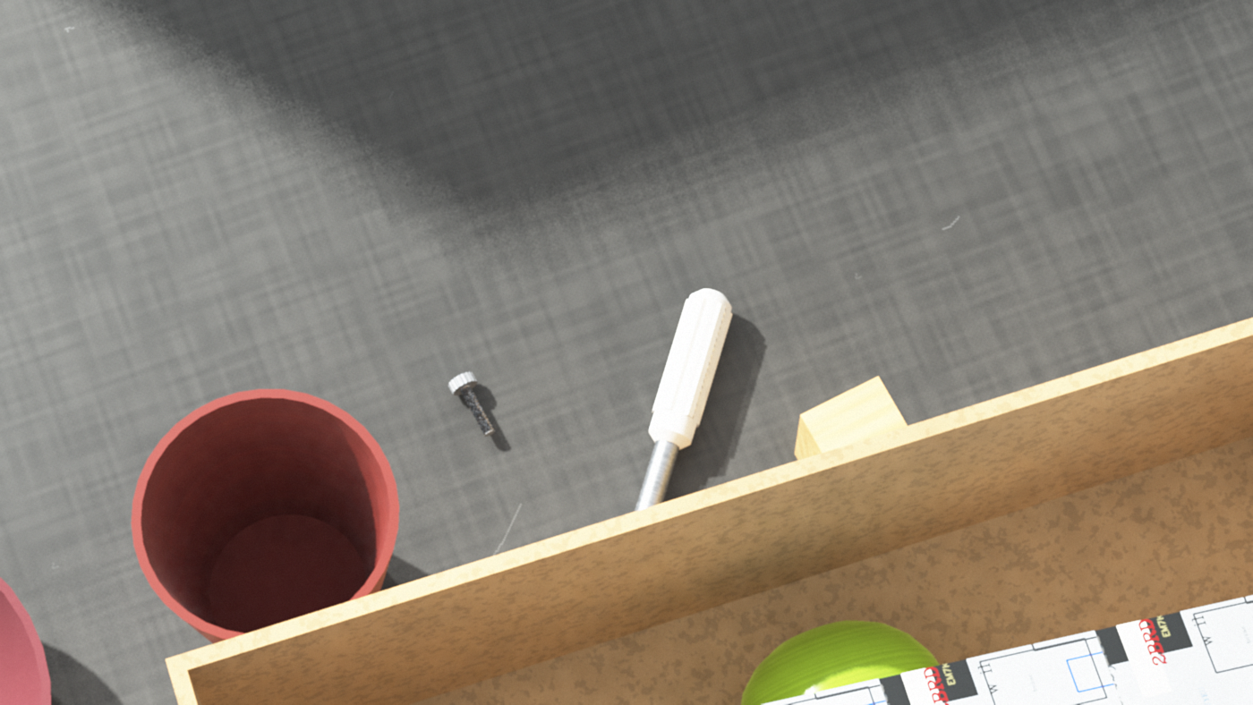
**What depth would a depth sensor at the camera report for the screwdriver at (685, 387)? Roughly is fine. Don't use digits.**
one hundred twenty-one centimetres

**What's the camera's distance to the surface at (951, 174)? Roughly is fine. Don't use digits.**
one hundred twenty-five centimetres

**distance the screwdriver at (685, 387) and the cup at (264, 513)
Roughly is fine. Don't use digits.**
fifteen centimetres

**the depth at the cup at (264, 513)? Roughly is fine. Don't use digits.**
one hundred twenty centimetres

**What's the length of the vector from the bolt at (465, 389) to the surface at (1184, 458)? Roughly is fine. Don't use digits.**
twenty-five centimetres

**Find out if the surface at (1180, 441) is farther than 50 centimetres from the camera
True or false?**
true

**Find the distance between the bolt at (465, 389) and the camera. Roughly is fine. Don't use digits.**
one hundred twenty-two centimetres

